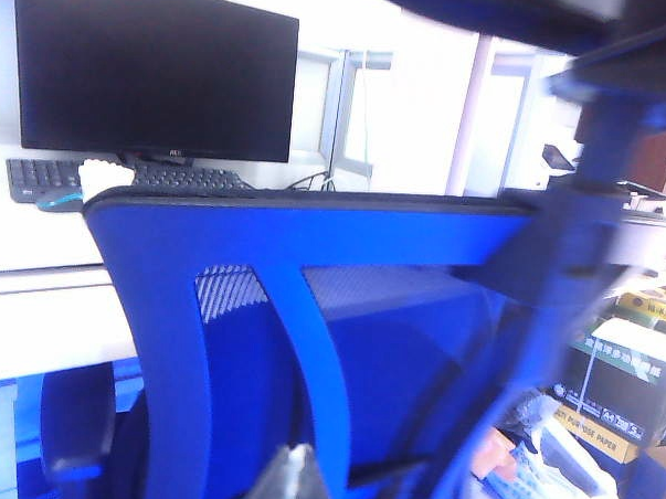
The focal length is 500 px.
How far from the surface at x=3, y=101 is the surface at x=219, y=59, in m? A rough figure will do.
around 0.43 metres
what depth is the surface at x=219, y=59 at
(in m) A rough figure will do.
around 1.13 metres
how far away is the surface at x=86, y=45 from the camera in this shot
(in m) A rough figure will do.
around 0.99 metres
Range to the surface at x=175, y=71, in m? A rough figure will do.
around 1.09 metres
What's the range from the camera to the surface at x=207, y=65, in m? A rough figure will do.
around 1.12 metres
